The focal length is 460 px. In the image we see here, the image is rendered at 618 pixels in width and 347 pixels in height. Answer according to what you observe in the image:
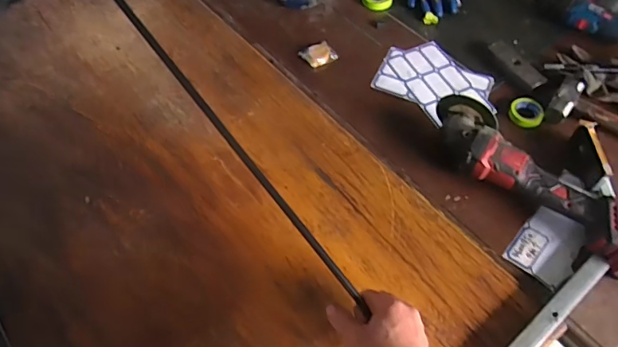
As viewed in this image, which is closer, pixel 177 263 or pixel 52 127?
pixel 177 263

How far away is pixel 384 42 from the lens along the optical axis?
3.143ft

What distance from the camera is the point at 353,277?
677 millimetres

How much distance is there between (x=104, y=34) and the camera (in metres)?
0.983

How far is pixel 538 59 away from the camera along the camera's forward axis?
91.2cm

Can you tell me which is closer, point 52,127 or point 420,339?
point 420,339

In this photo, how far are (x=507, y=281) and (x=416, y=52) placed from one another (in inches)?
19.38

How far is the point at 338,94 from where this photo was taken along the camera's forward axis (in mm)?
867

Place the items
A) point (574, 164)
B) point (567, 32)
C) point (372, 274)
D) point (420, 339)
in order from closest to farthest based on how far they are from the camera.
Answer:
point (420, 339), point (372, 274), point (574, 164), point (567, 32)

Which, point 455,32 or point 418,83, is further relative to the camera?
point 455,32

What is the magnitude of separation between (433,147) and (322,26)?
39.8 centimetres

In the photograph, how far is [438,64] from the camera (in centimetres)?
91.7

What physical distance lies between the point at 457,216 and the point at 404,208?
3.33 inches

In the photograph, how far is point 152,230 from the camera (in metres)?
0.732

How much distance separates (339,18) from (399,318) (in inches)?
27.67

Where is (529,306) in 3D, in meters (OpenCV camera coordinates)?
(0.307, 0.186, 0.635)

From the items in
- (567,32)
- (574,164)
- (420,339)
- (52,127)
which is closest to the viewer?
(420,339)

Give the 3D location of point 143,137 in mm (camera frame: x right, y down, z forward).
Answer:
(-301, -66, 831)

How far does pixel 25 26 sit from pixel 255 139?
2.035ft

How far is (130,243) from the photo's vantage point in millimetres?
721

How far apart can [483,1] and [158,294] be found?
0.898 m

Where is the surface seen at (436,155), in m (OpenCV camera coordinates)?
(0.211, -0.030, 0.760)

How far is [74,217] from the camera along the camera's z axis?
744 mm
